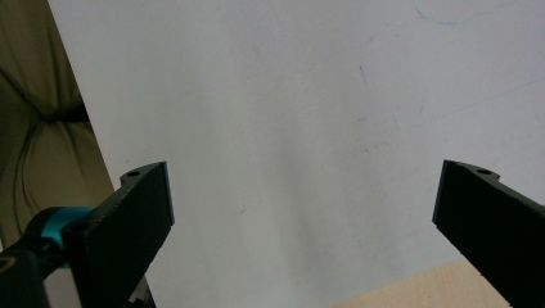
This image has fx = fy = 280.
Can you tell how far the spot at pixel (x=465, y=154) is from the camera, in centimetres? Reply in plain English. The camera sees the spot at pixel (x=465, y=154) at a depth of 24.1 cm.
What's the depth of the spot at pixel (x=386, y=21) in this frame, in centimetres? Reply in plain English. From where the picture was taken, the spot at pixel (x=386, y=21) is about 24.3 cm away.
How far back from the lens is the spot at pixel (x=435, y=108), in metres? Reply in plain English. The spot at pixel (x=435, y=108) lies at roughly 0.242 m from the camera.
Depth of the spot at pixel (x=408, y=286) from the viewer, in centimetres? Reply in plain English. In this image, the depth of the spot at pixel (x=408, y=286) is roughly 24.3 cm.
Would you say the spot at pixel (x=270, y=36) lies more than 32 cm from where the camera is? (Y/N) N
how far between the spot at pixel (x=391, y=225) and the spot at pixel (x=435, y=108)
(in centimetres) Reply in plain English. A string stretched from the spot at pixel (x=391, y=225) to the spot at pixel (x=435, y=108) would measure 10.9 cm.
